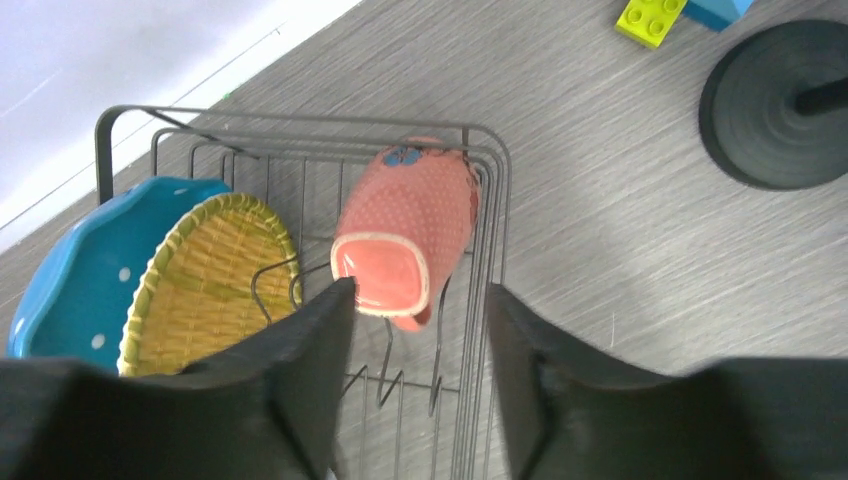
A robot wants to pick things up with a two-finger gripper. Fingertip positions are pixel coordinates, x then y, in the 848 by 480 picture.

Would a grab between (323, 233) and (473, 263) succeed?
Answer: Yes

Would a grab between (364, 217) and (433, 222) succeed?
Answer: No

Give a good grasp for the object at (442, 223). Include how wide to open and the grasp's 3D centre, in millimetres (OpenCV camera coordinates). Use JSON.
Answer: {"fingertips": [[328, 213], [473, 227]], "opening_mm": 75, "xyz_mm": [-14, -11, 219]}

